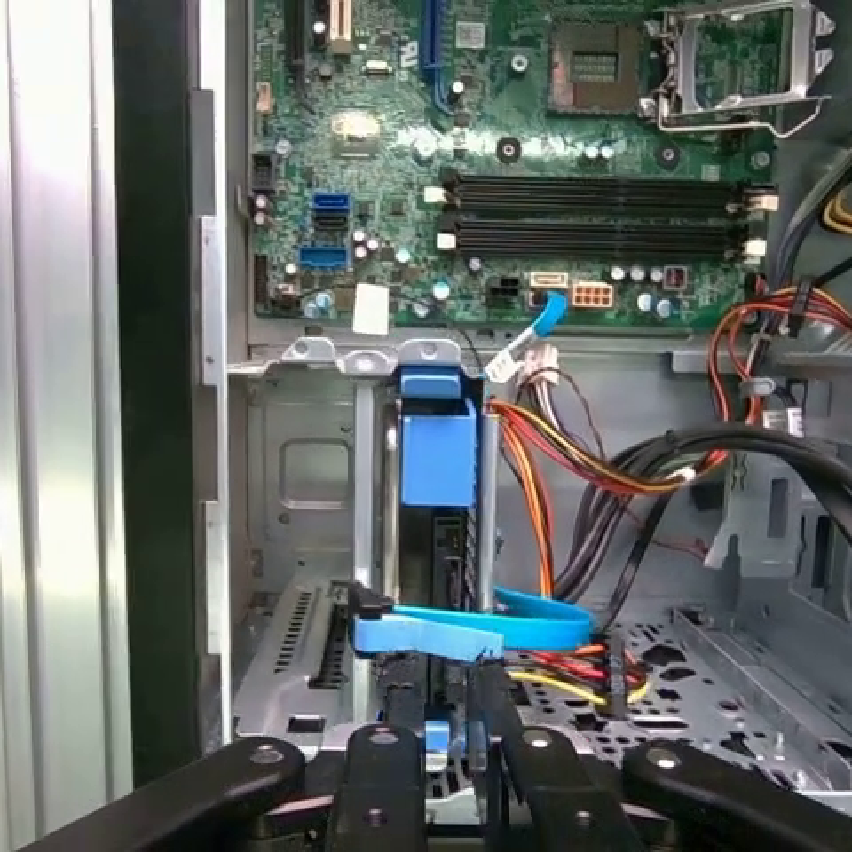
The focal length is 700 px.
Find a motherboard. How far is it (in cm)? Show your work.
Pixel: (464, 160)
Edges: (252, 166), (771, 166)
Size in pixels = 771 - 252 = 519 px
True size ≈ 25.1 cm
Distance = focal length · true size / size in pixels = 700 · 25.1 / 519 = 33.9 cm
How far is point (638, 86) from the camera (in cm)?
33.4
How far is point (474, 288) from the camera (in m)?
0.344
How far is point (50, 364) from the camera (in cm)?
36.7
